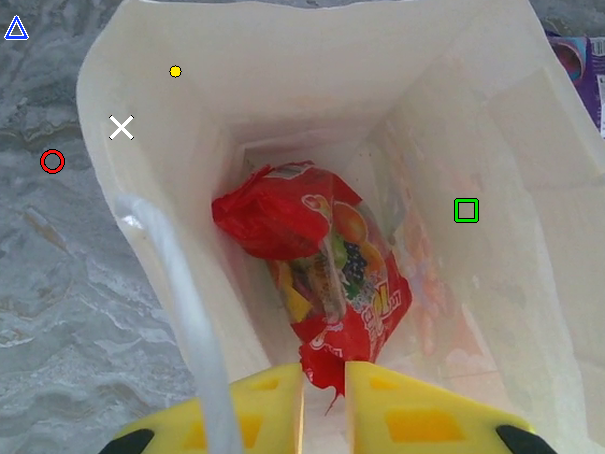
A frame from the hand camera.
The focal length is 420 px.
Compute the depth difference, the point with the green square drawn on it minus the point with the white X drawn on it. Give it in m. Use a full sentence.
Behind the point with the white X drawn on it, at a greater camera distance, sits the point with the green square drawn on it, by 0.107 m.
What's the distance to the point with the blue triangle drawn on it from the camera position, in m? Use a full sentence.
The distance between the lens and the point with the blue triangle drawn on it is 0.369 m.
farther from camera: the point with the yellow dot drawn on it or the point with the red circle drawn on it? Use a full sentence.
Measured from the camera, the farther of the point with the yellow dot drawn on it and the point with the red circle drawn on it is the point with the red circle drawn on it.
